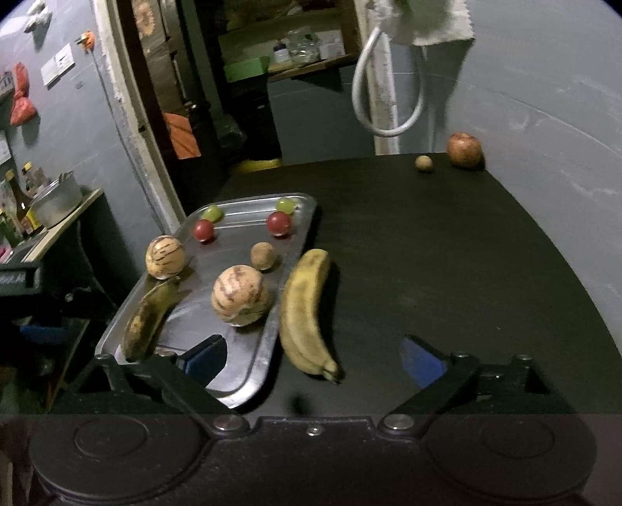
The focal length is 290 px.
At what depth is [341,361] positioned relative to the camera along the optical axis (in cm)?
22.6

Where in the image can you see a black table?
(446, 256)

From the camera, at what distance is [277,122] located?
1081mm

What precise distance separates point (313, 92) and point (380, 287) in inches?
39.57

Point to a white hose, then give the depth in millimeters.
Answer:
(357, 95), 550 millimeters

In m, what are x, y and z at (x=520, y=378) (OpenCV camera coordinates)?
(0.066, 0.036, 0.071)

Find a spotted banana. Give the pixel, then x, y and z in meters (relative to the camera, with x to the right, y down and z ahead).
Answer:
[149,317], at (-0.173, 0.054, 0.267)

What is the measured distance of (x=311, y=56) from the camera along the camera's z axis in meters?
1.59

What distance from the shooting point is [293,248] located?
32.4 centimetres

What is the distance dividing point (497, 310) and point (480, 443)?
0.761 ft

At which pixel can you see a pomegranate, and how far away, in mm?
[463, 149], 411 mm

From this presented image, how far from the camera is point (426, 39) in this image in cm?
39.5

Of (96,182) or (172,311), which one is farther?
(96,182)

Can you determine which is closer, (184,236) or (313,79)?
(184,236)

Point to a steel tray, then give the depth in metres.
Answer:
[248, 373], 0.227 metres

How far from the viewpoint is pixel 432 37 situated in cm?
38.3

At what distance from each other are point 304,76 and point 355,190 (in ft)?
2.66

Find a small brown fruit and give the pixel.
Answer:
(423, 164)

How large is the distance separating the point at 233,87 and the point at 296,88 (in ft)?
3.28

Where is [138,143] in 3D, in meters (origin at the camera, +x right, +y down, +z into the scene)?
(-0.563, -0.393, 0.749)

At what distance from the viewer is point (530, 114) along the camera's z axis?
0.27 m

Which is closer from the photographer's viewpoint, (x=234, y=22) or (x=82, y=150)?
(x=82, y=150)

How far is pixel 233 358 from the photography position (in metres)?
0.24
